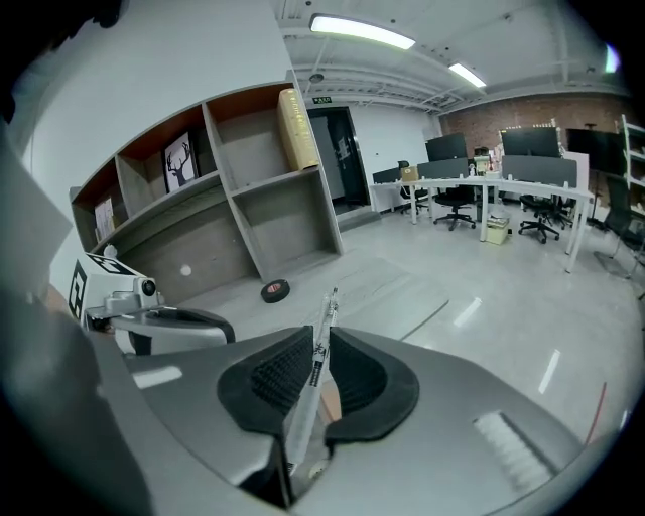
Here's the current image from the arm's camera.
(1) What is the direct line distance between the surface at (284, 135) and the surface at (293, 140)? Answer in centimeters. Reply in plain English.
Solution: Roughly 9.6 centimeters in a straight line.
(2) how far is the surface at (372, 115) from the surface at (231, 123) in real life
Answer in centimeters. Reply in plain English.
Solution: That's roughly 389.6 centimeters.
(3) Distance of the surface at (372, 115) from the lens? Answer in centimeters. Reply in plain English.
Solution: The depth is 273.8 centimeters.
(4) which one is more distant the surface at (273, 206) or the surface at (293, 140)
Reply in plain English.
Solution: It would be the surface at (273, 206).
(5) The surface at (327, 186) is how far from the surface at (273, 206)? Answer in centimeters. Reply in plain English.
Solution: It comes to 20.5 centimeters.
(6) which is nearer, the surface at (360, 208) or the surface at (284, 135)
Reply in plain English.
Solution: The surface at (284, 135) is closer.
